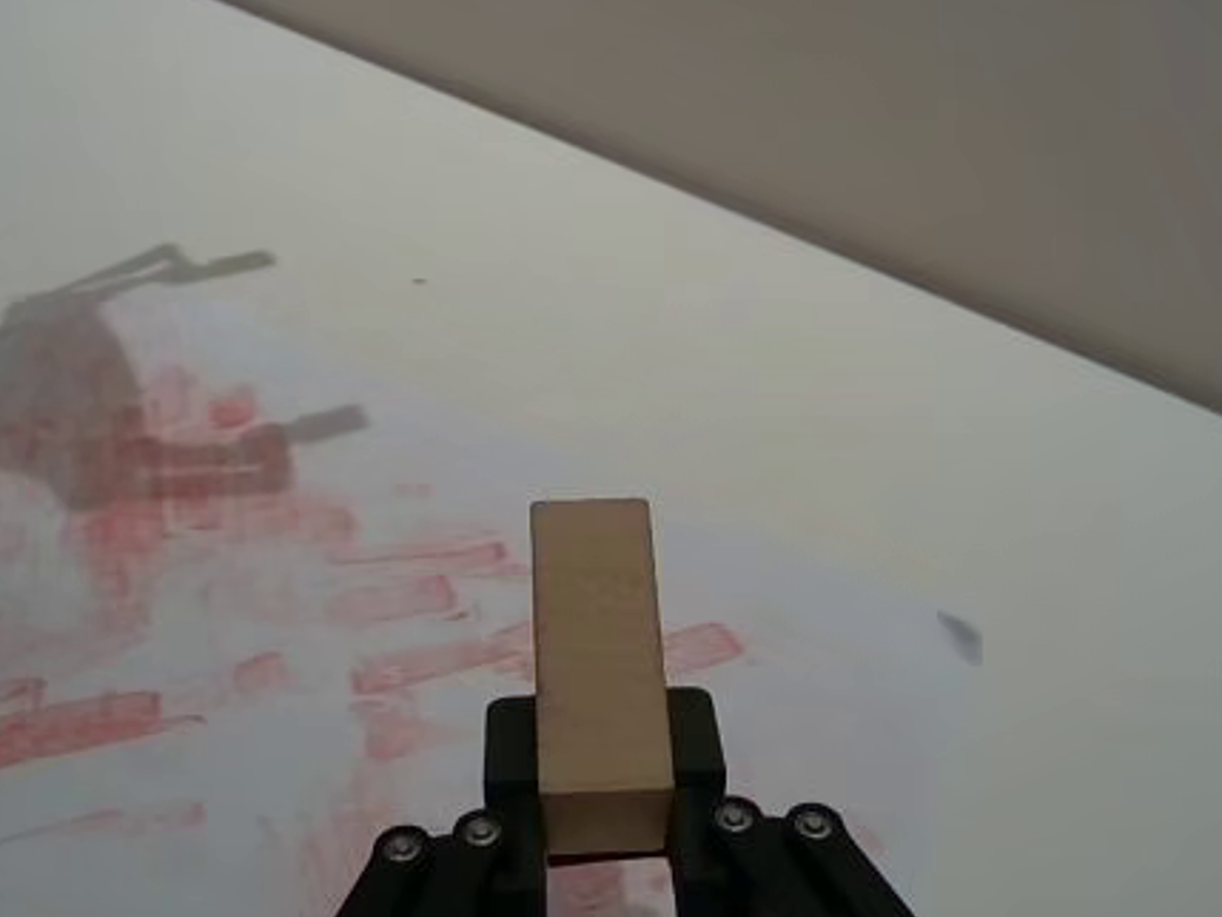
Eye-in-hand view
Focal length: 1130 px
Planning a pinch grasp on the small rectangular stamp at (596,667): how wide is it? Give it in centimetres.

About 1.8 centimetres.

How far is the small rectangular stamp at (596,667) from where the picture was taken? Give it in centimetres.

About 16.3 centimetres.

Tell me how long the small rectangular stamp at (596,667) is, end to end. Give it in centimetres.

About 5.2 centimetres.

